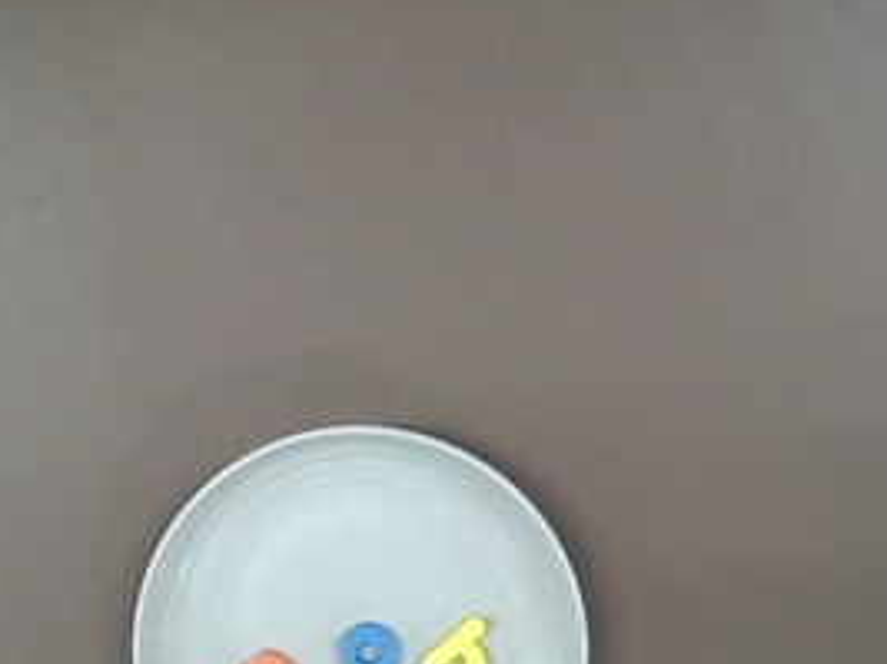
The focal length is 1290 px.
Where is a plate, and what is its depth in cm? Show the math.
Position in the image: (360, 612)
Endpoints: (134, 652), (586, 652)
Size in pixels = 586 - 134 = 452 px
Actual size ≈ 19.9 cm
Depth = focal length · actual size / size in pixels = 1290 · 19.9 / 452 = 56.8 cm
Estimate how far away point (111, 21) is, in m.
0.581
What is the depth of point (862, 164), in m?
0.575
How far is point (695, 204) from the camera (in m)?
0.577
